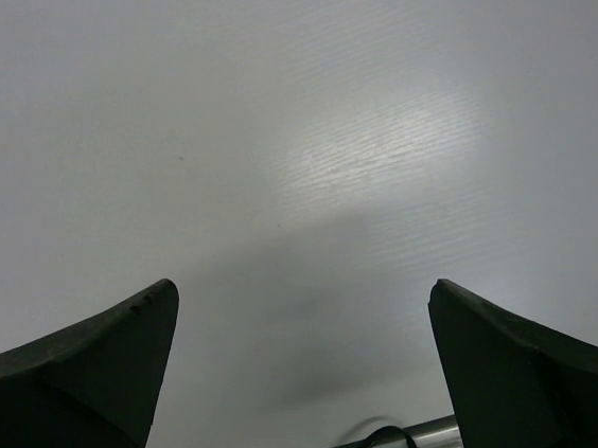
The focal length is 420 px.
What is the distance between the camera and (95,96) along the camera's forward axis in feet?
0.981

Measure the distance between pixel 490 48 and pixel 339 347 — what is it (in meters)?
0.230

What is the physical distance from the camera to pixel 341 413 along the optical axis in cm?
30.1

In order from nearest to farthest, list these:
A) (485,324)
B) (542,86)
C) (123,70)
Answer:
(485,324) < (542,86) < (123,70)

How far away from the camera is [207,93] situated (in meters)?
0.292

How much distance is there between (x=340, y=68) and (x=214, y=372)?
0.770 feet

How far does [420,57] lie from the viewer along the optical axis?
0.278m

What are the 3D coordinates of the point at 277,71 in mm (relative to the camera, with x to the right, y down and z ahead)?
(-15, -105, 287)

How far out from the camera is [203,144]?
11.61 inches

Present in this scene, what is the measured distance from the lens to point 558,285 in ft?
0.922

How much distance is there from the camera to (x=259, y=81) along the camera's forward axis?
0.288 m

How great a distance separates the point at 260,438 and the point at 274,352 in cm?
6.8

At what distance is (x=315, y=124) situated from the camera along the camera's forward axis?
0.287 meters

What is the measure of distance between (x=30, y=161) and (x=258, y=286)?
7.51 inches

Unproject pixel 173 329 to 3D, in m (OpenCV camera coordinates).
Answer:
(-0.043, 0.036, 0.144)

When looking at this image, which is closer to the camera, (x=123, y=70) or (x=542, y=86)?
(x=542, y=86)
